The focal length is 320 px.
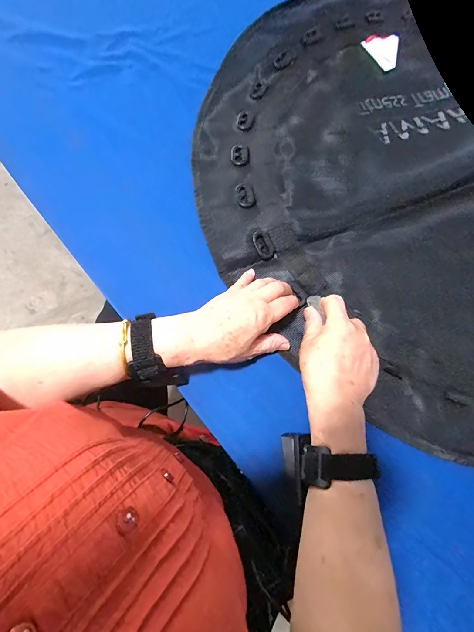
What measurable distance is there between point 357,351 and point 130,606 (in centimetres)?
27.8

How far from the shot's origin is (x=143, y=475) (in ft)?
0.733

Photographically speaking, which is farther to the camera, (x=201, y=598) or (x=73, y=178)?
(x=73, y=178)

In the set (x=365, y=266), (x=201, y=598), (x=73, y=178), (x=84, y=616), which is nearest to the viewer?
(x=84, y=616)

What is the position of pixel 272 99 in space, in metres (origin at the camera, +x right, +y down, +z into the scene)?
(0.062, -0.381, 0.556)

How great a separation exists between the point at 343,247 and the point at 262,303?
201 millimetres

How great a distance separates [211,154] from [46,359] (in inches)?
15.05

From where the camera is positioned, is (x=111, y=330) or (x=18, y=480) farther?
(x=111, y=330)

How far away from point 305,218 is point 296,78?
301mm

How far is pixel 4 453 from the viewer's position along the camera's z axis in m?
0.186

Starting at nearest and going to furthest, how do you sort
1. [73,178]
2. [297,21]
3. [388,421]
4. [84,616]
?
[84,616]
[388,421]
[297,21]
[73,178]

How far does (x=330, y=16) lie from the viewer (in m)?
0.617

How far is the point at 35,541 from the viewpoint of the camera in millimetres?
158

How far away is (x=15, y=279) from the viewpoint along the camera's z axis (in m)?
1.181

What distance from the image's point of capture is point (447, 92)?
604mm

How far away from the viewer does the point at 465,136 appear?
562 mm

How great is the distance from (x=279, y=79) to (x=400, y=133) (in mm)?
238

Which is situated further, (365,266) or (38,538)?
(365,266)

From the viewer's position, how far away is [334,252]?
0.482 m

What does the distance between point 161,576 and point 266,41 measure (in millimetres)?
767

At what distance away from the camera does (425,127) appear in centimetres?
55.9

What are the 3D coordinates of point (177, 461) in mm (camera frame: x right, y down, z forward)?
(-57, 138, 298)

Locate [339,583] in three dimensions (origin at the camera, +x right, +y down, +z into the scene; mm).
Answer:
(80, 209, 246)
